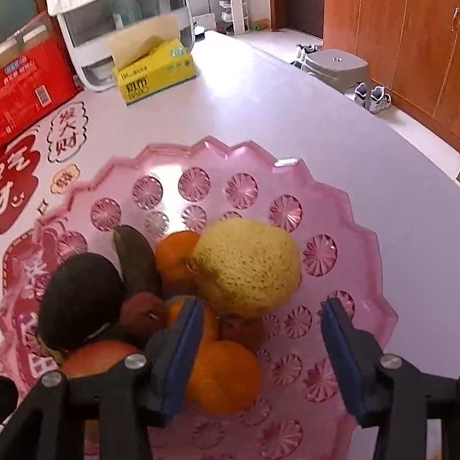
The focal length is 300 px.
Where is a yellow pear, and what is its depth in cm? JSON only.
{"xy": [246, 267], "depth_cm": 15.7}
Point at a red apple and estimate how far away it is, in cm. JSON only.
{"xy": [92, 356], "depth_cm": 13.3}
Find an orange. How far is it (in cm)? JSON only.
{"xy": [225, 375], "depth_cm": 14.8}
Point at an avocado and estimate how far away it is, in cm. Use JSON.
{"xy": [77, 300], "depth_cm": 16.1}
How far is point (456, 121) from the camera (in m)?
1.305
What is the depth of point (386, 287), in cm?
22.8
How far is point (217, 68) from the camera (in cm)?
48.0
